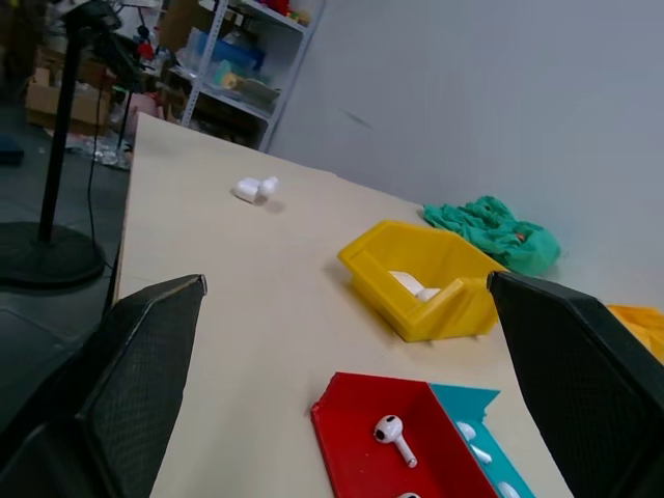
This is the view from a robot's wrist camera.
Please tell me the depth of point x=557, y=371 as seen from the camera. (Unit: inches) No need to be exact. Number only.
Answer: 3
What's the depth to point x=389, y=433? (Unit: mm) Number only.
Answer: 255
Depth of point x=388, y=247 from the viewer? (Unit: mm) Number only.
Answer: 459
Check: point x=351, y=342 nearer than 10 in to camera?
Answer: No
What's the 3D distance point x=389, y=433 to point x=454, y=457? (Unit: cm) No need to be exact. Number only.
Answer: 4
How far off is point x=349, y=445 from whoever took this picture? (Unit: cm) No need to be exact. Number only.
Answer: 25
